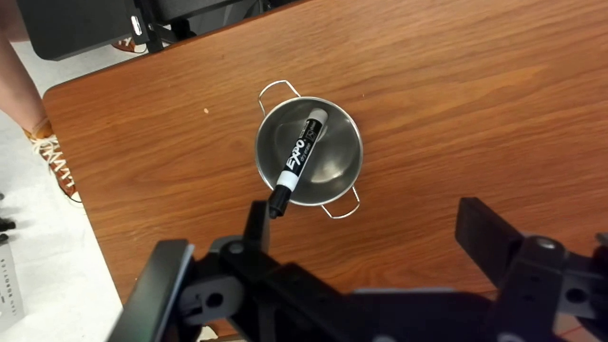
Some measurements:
| Euclidean distance the grey metal cup at <339, 156> to the marker at <300, 149> | 6.7 cm |
| sensor-to-marker at <300, 149> distance | 31.5 cm |
| range the surface at <156, 233> to the surface at <36, 125> | 58.3 cm |
| depth offset the surface at <156, 233> relative to the grey metal cup at <339, 156> | 6.1 cm |
| the surface at <402, 154> observed depth | 36.6 cm |
| the surface at <95, 273> camera distance | 137.4 cm |
